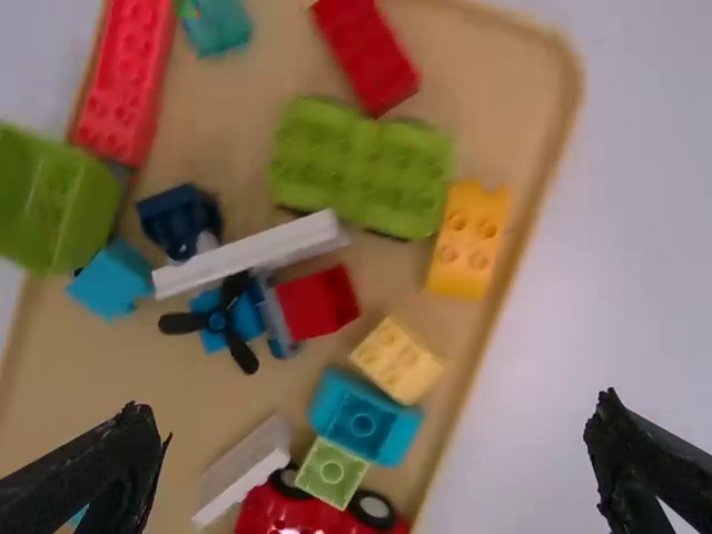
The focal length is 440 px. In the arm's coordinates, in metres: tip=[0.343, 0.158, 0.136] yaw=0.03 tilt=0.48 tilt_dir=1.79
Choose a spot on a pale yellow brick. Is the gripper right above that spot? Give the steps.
Pale yellow brick: pixel (397, 358)
Spot straight below the gripper: (393, 336)
Offset right in the picture ≈ 0.002 m
Offset up in the picture ≈ -0.012 m
Picture right, in the arm's axes = (cos(yaw), sin(yaw)) = (cos(0.03), sin(0.03)) = (1.000, 0.030)
Picture up, in the arm's axes = (-sin(yaw), cos(yaw)) = (-0.030, 1.000)
Move = offset right × picture right + offset up × picture up = 0.002 × (1.000, 0.030) + (-0.012) × (-0.030, 1.000) = (0.002, -0.012) m
Target = tip + move = (0.343, 0.158) + (0.002, -0.012) = (0.345, 0.146) m
Length of the move = √(0.002² + (-0.012)²) = 0.012 m
Lined up (within 0.02 m)? 0.012 < 0.02, so yes
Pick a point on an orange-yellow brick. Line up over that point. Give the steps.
Orange-yellow brick: pixel (467, 240)
Spot straight below the gripper: (393, 336)
Offset right in the picture ≈ 0.040 m
Offset up in the picture ≈ 0.052 m
Picture right, in the arm's axes = (cos(yaw), sin(yaw)) = (cos(0.03), sin(0.03)) = (1.000, 0.030)
Picture up, in the arm's axes = (-sin(yaw), cos(yaw)) = (-0.030, 1.000)
Move = offset right × picture right + offset up × picture up = 0.040 × (1.000, 0.030) + 0.052 × (-0.030, 1.000) = (0.038, 0.053) m
Target = tip + move = (0.343, 0.158) + (0.038, 0.053) = (0.381, 0.211) m
Length of the move = √(0.038² + 0.053²) = 0.065 m
Lined up already (within 0.02 m)? 0.065 ≥ 0.02, so no
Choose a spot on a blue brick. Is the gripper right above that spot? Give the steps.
Blue brick: pixel (366, 417)
Spot straight below the gripper: (393, 336)
Offset right in the picture ≈ -0.015 m
Offset up in the picture ≈ -0.046 m
Picture right, in the arm's axes = (cos(yaw), sin(yaw)) = (cos(0.03), sin(0.03)) = (1.000, 0.030)
Picture up, in the arm's axes = (-sin(yaw), cos(yaw)) = (-0.030, 1.000)
Move = offset right × picture right + offset up × picture up = -0.015 × (1.000, 0.030) + (-0.046) × (-0.030, 1.000) = (-0.014, -0.046) m
Target = tip + move = (0.343, 0.158) + (-0.014, -0.046) = (0.329, 0.112) m
Length of the move = √((-0.014)² + (-0.046)²) = 0.048 m
Lined up (within 0.02 m)? 0.048 ≥ 0.02, so no
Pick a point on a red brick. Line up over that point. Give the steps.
Red brick: pixel (367, 57)
Spot straight below the gripper: (393, 336)
Offset right in the picture ≈ -0.013 m
Offset up in the picture ≈ 0.149 m
Picture right, in the arm's axes = (cos(yaw), sin(yaw)) = (cos(0.03), sin(0.03)) = (1.000, 0.030)
Picture up, in the arm's axes = (-sin(yaw), cos(yaw)) = (-0.030, 1.000)
Move = offset right × picture right + offset up × picture up = -0.013 × (1.000, 0.030) + 0.149 × (-0.030, 1.000) = (-0.017, 0.149) m
Target = tip + move = (0.343, 0.158) + (-0.017, 0.149) = (0.326, 0.307) m
Length of the move = √((-0.017)² + 0.149²) = 0.150 m
Lined up already (within 0.02 m)? 0.150 ≥ 0.02, so no
